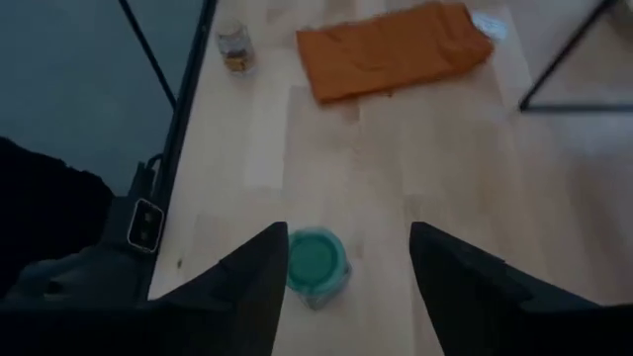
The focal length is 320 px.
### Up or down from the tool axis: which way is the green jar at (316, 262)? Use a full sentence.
In the gripper's frame, pointing straight at the green jar at (316, 262) requires the gripper to move down.

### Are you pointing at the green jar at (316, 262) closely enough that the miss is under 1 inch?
no

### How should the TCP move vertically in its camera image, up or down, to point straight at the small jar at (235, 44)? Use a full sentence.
In the camera picture, the jaws need to travel toward the small jar at (235, 44) by going up.

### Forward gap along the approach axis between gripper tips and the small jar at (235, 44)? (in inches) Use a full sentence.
Ignoring sideways offset, the small jar at (235, 44) is ahead of the fingertips along the gripper's pointing direction by 12.1 inches.

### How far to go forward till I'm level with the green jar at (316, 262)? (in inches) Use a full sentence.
In the pointing direction, the distance still to close between the jaws and the green jar at (316, 262) is 3.0 inches.

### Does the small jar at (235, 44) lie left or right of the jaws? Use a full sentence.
The side of the gripper that the small jar at (235, 44) is on is the left.

